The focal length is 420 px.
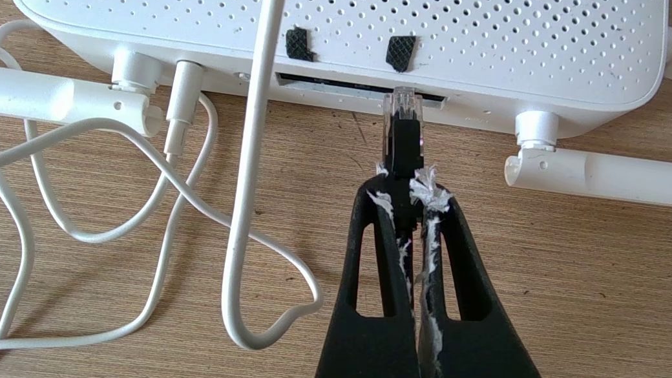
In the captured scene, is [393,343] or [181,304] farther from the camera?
[181,304]

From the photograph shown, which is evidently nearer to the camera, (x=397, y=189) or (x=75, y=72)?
(x=397, y=189)

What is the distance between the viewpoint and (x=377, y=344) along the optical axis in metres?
0.078

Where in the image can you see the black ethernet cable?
(404,143)

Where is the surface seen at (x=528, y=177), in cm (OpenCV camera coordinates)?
(6.6, -0.4, 13.9)

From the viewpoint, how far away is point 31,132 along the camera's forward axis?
15.6 cm

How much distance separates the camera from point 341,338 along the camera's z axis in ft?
0.259

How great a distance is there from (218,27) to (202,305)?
0.322 ft

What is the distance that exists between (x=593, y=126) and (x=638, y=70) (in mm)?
25

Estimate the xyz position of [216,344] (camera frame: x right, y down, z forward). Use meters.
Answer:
(-0.044, 0.058, 0.157)

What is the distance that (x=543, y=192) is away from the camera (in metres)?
0.163

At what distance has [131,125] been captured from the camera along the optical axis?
143mm

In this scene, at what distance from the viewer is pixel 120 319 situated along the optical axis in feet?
0.523

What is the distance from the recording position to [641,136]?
0.165m

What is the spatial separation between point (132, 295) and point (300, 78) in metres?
0.102

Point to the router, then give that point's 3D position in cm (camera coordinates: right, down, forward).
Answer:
[340, 24], at (0.2, -5.2, 13.5)

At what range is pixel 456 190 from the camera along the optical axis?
0.165m

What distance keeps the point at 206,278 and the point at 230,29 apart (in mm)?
89

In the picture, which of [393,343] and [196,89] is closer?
[393,343]
